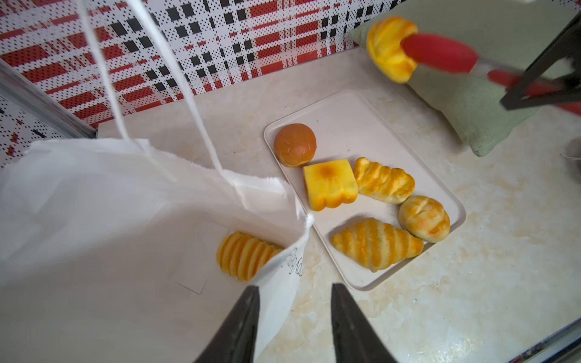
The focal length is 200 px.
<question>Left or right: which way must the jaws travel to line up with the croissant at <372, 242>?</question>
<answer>right</answer>
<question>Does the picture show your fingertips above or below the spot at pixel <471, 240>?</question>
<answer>below</answer>
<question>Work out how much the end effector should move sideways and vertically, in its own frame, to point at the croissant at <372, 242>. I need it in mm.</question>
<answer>right by 127mm / down by 145mm</answer>
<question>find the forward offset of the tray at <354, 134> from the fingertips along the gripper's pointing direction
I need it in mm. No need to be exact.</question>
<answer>412mm</answer>
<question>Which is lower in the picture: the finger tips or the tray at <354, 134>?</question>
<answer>the finger tips</answer>
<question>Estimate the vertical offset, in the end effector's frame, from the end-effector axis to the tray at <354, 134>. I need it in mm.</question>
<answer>down by 40mm</answer>
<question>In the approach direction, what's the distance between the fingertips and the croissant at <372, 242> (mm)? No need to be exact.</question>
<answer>186mm</answer>
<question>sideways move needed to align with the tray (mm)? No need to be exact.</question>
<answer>right by 144mm</answer>
